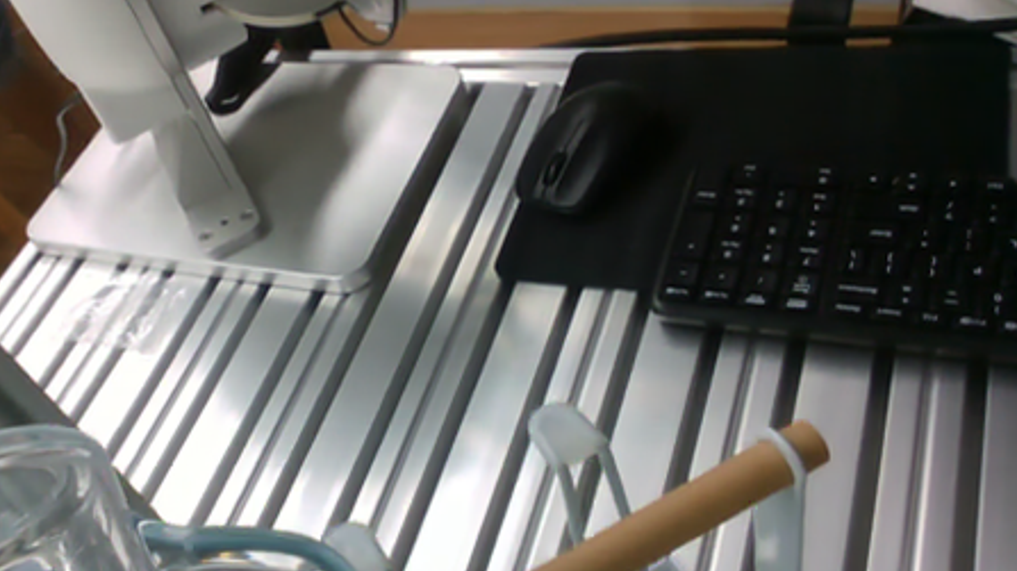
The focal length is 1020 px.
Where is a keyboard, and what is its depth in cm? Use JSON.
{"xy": [881, 260], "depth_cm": 51.0}
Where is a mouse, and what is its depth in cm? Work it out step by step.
Position in the image: (588, 153)
Opposite edges: (542, 207), (638, 89)
Size in pixels = sqrt((638 - 542)^2 + (207 - 89)^2) = 152 px
Actual size ≈ 9.5 cm
Depth = focal length * actual size / size in pixels = 1020 * 9.5 / 152 = 63.8 cm
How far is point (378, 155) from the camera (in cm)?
68.7
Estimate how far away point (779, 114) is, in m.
0.618
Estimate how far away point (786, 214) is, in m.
0.547
